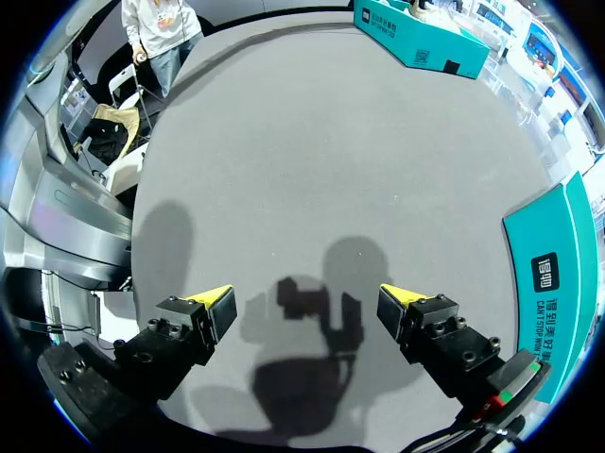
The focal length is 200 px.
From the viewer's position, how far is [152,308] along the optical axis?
208 millimetres

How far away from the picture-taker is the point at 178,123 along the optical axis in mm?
322

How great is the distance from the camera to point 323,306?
0.204 metres

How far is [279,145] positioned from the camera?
275mm

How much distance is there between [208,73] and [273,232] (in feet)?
1.587

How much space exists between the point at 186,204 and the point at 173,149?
0.134 metres

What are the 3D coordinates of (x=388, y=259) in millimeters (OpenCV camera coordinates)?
(95, 48, 215)

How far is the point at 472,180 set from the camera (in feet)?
0.778

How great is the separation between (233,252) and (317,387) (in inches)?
7.69

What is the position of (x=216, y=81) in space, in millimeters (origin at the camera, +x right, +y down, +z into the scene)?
(-213, -322, 359)

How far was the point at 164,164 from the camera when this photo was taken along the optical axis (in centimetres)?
28.7

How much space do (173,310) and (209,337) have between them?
23mm

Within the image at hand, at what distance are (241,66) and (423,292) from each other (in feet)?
1.897

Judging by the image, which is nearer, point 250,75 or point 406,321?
point 406,321

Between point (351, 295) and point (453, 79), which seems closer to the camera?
point (351, 295)

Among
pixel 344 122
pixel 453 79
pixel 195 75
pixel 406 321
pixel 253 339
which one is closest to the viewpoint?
pixel 406 321

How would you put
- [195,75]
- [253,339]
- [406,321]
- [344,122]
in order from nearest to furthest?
[406,321]
[253,339]
[344,122]
[195,75]

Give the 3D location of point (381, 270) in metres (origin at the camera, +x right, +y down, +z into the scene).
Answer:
(0.085, 0.061, 0.211)

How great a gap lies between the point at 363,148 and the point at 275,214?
153mm

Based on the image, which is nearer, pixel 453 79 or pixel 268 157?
pixel 268 157

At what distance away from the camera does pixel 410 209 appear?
0.231 metres

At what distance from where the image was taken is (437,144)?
26.1 centimetres

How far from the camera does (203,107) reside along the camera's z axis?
32.8 cm
